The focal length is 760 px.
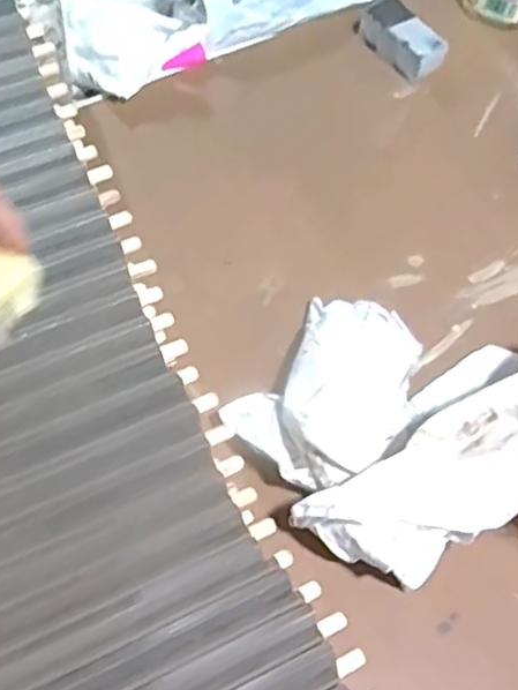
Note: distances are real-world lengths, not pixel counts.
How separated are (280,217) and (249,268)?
53mm

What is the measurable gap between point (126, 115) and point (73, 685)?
1.408ft

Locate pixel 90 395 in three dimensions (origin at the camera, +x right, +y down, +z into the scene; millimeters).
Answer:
(-85, 26, 374)

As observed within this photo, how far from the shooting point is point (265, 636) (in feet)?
1.077

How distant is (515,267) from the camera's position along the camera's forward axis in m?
0.573

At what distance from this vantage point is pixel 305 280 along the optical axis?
0.546 metres

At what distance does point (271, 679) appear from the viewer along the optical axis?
321 mm

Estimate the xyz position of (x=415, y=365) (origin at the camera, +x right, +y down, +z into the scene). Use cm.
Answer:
(10.2, 1.5, 51.7)

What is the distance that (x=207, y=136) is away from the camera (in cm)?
60.2

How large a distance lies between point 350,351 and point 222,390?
8.5 cm

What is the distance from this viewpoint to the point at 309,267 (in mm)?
553

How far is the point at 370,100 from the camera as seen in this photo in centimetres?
64.3

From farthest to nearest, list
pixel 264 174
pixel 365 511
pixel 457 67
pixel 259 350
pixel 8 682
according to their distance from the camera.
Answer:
pixel 457 67 > pixel 264 174 > pixel 259 350 > pixel 365 511 > pixel 8 682

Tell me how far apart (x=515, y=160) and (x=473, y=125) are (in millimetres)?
45

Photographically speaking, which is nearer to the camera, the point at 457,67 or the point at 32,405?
the point at 32,405

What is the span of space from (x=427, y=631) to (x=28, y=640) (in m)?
0.299

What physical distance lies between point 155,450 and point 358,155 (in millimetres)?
343

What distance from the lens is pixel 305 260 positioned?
21.87 inches

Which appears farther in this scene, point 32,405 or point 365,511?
point 365,511

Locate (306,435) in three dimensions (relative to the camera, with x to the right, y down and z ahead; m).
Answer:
(0.027, 0.054, 0.447)

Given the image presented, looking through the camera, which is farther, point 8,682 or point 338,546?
point 338,546

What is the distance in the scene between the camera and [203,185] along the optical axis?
573 mm

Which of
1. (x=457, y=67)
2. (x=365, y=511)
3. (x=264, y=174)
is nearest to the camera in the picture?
(x=365, y=511)
